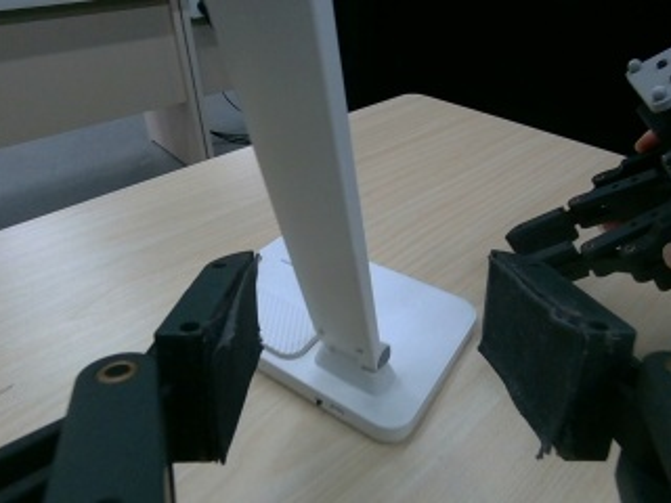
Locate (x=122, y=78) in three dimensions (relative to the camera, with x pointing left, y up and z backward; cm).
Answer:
(70.2, 57.2, -149.4)

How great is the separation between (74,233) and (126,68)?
1.299 meters

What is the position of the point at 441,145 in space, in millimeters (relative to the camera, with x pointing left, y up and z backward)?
(-130, 130, -559)

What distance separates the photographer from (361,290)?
0.197 meters

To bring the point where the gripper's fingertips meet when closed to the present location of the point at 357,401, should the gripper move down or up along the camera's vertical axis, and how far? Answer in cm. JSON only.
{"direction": "down", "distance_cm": 7.5}

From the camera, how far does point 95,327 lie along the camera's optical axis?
0.321 m

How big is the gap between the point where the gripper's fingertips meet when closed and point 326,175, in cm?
5.8

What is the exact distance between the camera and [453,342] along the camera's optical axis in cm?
28.5

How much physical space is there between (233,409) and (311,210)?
0.342 feet

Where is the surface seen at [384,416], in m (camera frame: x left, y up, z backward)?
(-0.026, -0.088, -0.242)

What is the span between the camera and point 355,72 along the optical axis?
1.543m

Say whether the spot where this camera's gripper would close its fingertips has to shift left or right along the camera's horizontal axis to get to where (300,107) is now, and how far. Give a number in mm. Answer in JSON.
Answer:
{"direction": "left", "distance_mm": 20}

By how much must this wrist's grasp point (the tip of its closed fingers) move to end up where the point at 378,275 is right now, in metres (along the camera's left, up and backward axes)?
(-0.022, -0.010, -0.225)

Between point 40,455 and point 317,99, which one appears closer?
point 40,455

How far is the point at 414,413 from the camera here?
241 mm

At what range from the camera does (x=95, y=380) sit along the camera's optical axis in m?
0.065

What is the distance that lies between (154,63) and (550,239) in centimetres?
158.3

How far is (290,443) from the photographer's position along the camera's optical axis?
0.249 meters

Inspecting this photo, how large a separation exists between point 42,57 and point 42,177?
30.22 inches

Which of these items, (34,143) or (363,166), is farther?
(34,143)

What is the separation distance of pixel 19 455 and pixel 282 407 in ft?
0.708

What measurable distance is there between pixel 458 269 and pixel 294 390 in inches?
6.63

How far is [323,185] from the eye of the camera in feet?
0.535

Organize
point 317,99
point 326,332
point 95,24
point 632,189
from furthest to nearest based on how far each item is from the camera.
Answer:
point 95,24 → point 632,189 → point 326,332 → point 317,99

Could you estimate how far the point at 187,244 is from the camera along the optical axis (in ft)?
1.319

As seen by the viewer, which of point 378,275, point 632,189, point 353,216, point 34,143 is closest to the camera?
point 353,216
